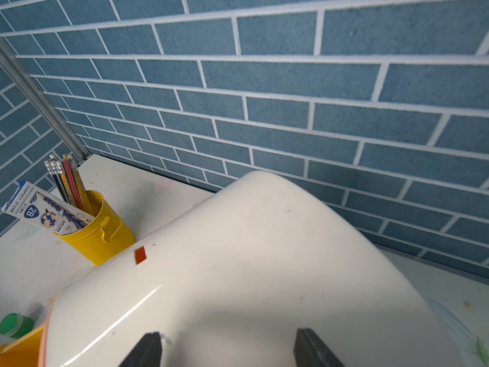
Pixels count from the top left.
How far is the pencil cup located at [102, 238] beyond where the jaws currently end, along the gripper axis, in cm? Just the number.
26.4

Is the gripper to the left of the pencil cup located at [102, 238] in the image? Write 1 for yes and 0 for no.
0

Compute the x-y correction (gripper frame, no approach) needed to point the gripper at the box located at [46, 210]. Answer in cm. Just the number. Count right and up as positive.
-27.1, -6.7

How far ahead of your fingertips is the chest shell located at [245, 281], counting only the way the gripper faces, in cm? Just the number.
2.6

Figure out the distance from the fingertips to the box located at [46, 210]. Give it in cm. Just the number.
37.0

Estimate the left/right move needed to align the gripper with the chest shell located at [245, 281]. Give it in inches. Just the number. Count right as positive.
0.4

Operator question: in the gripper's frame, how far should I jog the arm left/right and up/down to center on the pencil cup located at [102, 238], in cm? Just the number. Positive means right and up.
-20.9, -12.8

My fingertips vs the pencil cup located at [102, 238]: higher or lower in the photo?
lower

